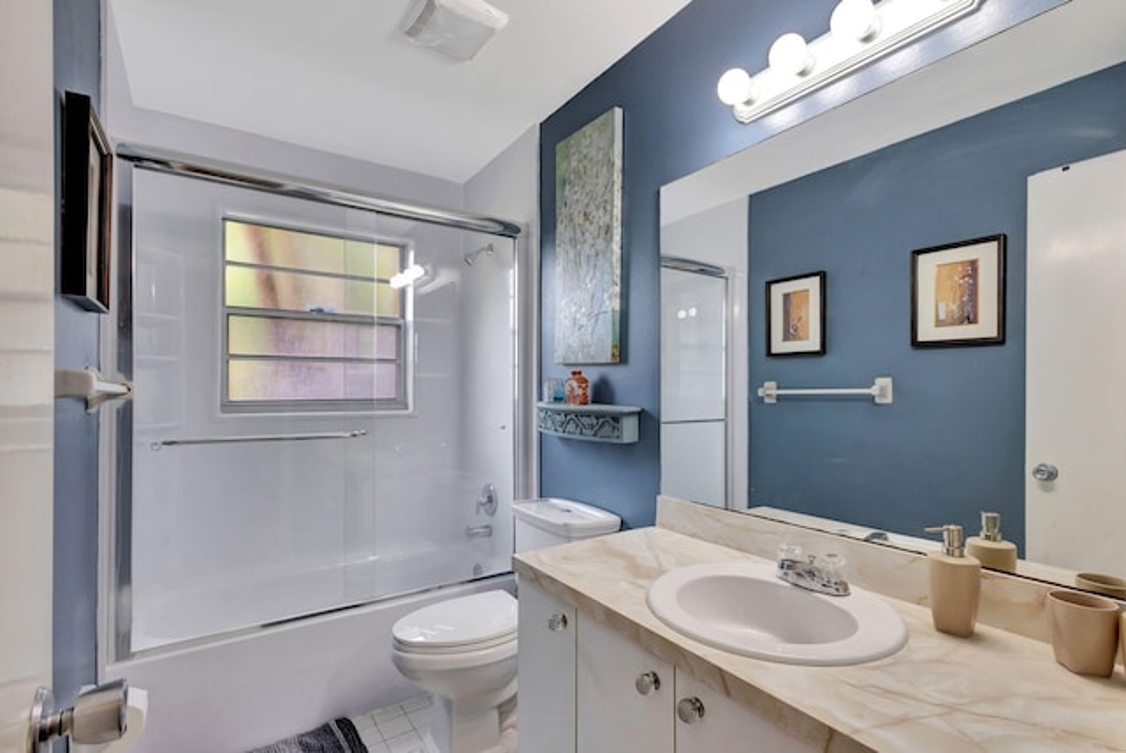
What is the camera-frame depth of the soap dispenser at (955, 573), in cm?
89.9
